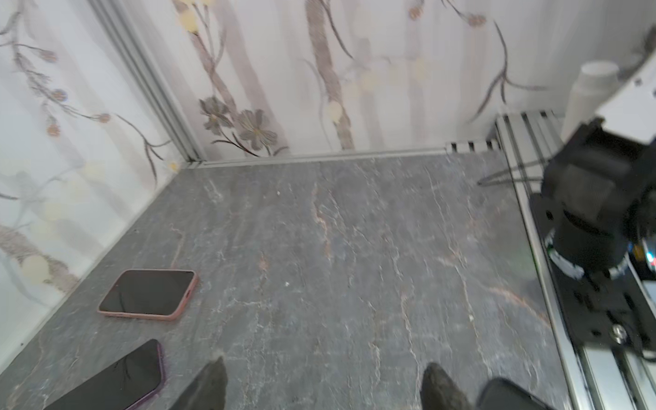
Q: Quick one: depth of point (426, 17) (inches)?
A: Close to 20.3 in.
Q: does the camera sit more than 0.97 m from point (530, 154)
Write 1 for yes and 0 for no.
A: 0
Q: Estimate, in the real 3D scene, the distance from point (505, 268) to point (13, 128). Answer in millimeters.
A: The distance is about 765 mm.
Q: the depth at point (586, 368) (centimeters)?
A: I'd say 29.1 cm.
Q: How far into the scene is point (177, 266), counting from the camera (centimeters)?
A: Around 51.5 cm.
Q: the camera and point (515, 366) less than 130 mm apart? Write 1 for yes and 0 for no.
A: 0
